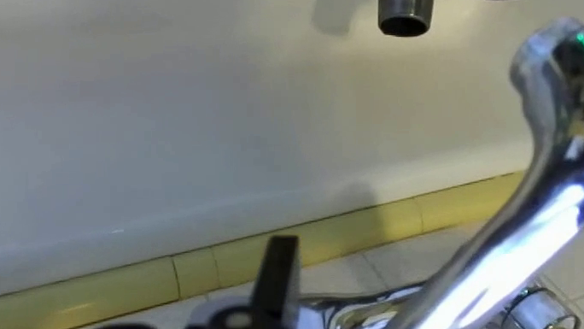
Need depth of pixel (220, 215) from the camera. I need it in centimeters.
40.4 cm.
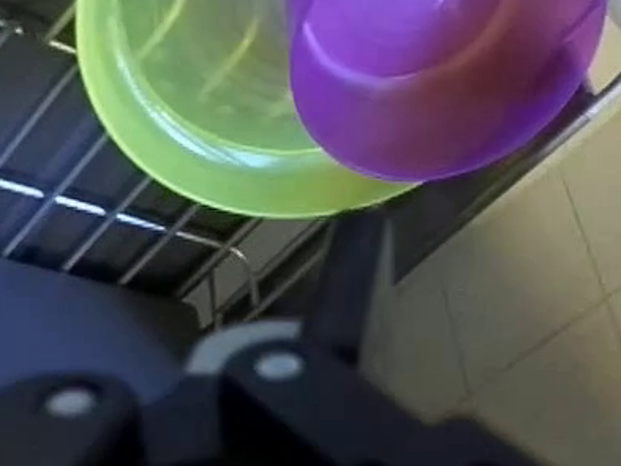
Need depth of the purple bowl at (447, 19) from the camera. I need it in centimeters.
44.7 cm.
